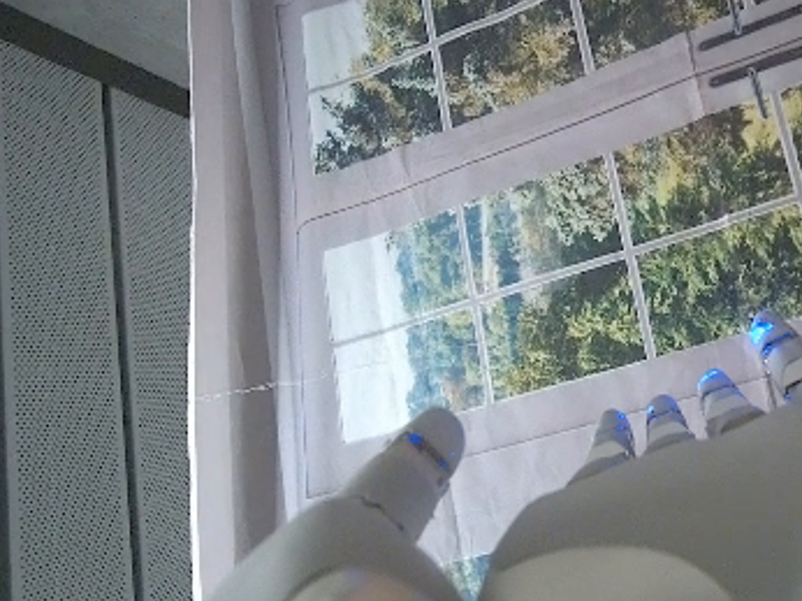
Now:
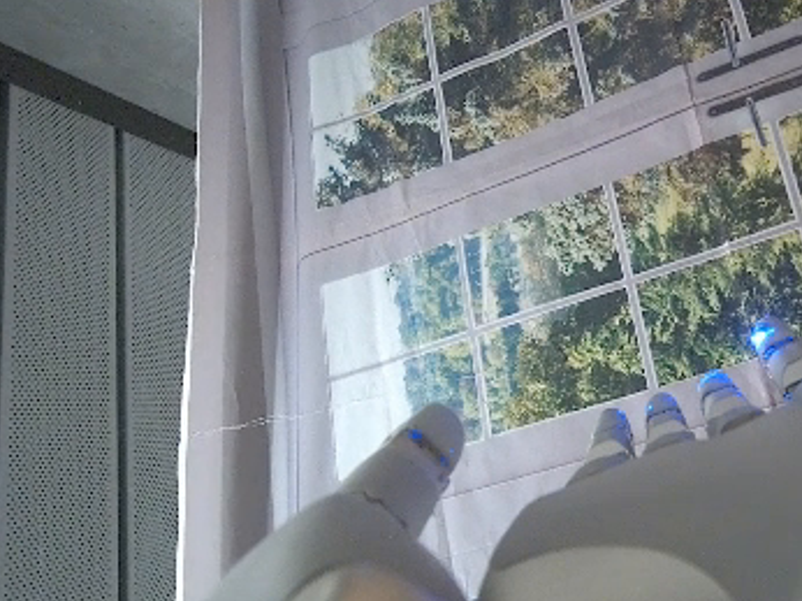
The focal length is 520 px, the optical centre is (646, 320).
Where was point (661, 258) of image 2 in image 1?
[661, 230]
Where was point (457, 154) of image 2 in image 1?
[456, 120]
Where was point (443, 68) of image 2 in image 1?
[441, 30]
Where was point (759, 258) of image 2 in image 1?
[757, 231]
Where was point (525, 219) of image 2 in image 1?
[525, 188]
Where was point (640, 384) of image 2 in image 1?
[639, 353]
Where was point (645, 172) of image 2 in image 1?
[646, 143]
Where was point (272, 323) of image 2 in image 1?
[274, 289]
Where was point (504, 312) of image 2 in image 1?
[504, 281]
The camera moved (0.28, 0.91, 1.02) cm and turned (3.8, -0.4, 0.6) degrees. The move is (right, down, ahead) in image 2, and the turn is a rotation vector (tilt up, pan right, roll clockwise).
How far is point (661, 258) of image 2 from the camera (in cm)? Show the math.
In image 1: (661, 230)
Lens distortion: small
With the camera's turn undone = (661, 230) rotated by (-3.8, 0.4, -0.6) degrees = (664, 265)
Parallax in y = 265 - 258 = 7 px, too small to triangulate
Depth by eye ≈ 59.2 cm
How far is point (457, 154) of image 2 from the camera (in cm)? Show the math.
In image 1: (456, 120)
Lens distortion: small, but non-square pixels can throw off triangulation
Depth by eye ≈ 67.9 cm
